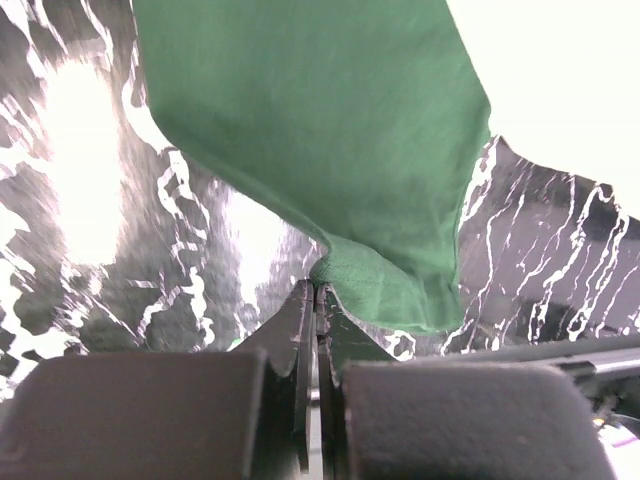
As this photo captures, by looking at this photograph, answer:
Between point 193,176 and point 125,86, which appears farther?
point 193,176

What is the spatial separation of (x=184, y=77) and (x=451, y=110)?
163 millimetres

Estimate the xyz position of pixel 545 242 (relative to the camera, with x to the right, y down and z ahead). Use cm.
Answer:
(19.5, -0.1, 33.7)

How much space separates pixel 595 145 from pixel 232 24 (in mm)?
284

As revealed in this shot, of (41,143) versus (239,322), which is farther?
(239,322)

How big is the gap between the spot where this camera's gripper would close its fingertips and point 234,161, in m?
0.11

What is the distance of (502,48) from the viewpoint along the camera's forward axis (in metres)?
0.25

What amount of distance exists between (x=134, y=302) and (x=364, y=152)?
17.3 centimetres

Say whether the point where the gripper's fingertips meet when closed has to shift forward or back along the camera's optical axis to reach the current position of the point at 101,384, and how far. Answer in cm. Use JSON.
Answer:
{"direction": "back", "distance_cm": 11.6}

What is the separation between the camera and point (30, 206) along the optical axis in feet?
0.67

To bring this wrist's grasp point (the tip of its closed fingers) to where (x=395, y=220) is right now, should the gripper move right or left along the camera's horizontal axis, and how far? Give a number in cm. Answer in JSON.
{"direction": "right", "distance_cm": 5.3}

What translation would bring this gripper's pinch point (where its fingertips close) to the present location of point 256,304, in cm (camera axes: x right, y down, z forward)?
(-4.3, 2.3, 12.2)

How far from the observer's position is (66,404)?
1.25 inches

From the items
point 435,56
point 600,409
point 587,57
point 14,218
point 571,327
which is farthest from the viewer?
point 600,409

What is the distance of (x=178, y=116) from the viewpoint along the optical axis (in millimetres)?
207

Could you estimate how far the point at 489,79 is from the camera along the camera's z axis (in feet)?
0.82

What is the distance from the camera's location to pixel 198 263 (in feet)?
0.81

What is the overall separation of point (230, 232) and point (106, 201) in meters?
0.07

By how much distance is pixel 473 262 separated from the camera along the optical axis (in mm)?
320

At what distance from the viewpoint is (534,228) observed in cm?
32.6

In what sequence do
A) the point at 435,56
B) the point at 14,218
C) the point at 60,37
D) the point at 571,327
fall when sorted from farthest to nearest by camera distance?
the point at 571,327, the point at 435,56, the point at 14,218, the point at 60,37

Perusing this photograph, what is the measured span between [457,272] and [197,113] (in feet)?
0.73

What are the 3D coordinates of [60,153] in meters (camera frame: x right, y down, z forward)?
(-0.135, -0.047, 0.199)

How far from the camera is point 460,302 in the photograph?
33.2cm

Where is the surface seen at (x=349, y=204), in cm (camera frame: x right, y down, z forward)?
(1.8, -2.6, 25.7)

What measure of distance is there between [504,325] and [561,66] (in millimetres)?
223

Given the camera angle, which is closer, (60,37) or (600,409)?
(60,37)
